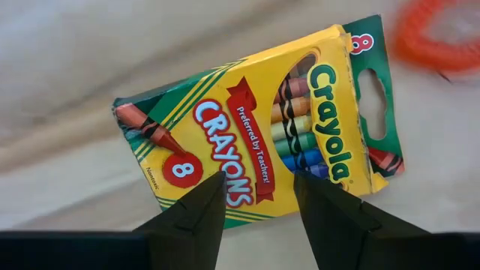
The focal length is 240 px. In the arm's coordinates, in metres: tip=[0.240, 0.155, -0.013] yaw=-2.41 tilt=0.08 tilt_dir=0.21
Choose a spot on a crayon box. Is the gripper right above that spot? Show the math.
Crayon box: pixel (254, 128)
Spot straight below the gripper: (264, 179)
Gap right in the picture ≈ -0.004 m
Gap up in the picture ≈ 0.027 m
Picture right, in the arm's axes = (cos(yaw), sin(yaw)) = (cos(-2.41), sin(-2.41)) = (-0.744, -0.668)
Picture up, in the arm's axes = (-sin(yaw), cos(yaw)) = (0.668, -0.744)
Move = gap right · picture right + gap up · picture up = -0.004 · (-0.744, -0.668) + 0.027 · (0.668, -0.744) = (0.021, -0.017) m
Goal = tip + move = (0.240, 0.155) + (0.021, -0.017) = (0.261, 0.138) m
Distance to move = √(0.021² + (-0.017)²) = 0.027 m
Lined up (within 0.02 m)? 0.027 ≥ 0.02, so no
